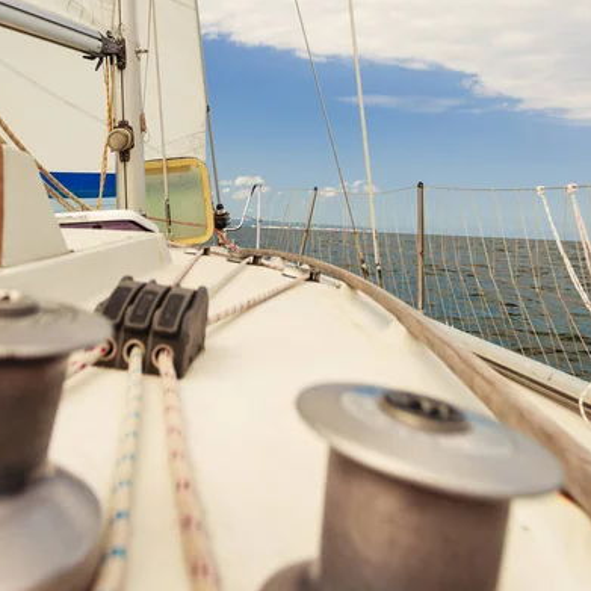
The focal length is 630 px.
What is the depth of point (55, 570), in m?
0.252
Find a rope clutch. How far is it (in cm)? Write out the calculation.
Pixel: (154, 324)
Endpoints: (97, 310), (206, 324)
Size in the image = √((206 − 97)² + (324 − 310)²) = 110 px
Actual size ≈ 10.6 cm
Depth = focal length × actual size ÷ size in the image = 630 × 10.6 ÷ 110 = 60.7 cm
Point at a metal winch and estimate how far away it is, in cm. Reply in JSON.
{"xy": [402, 572], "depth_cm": 23.6}
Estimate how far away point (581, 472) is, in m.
0.369
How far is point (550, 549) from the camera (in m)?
0.371
